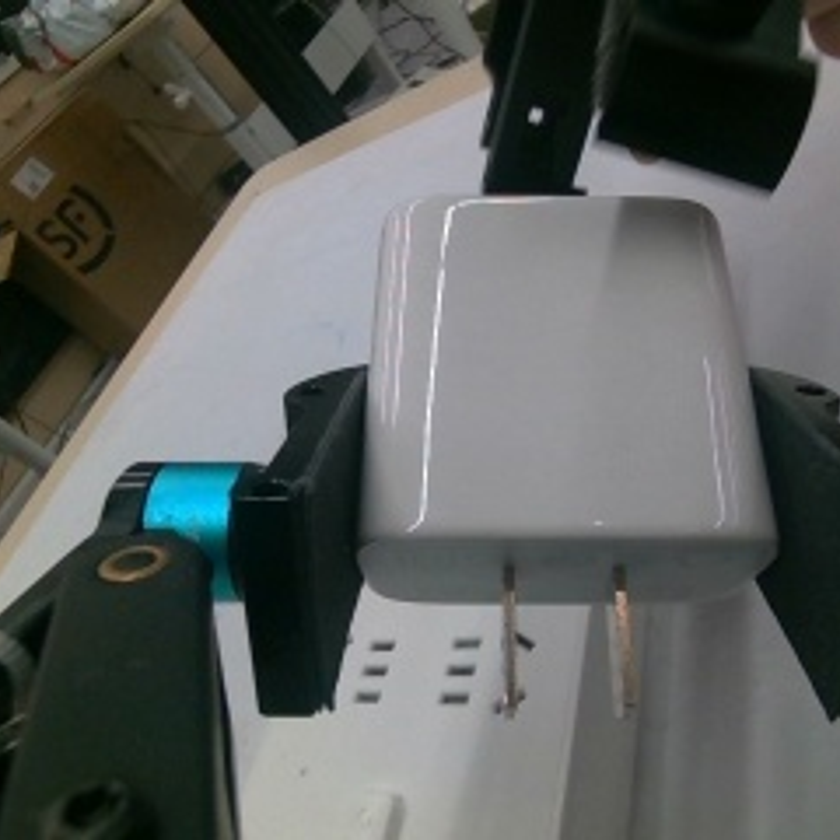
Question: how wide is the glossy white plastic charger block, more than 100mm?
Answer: no

